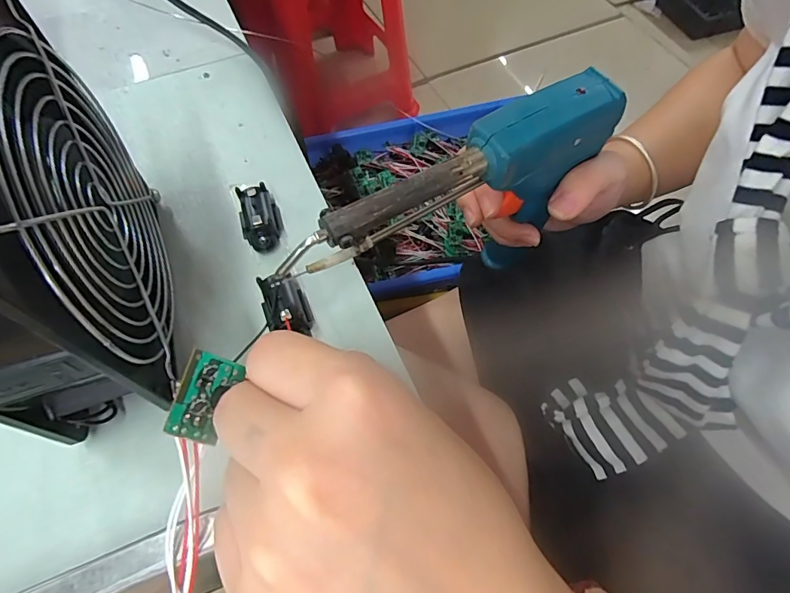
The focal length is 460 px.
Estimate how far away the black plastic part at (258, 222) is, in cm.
22.8
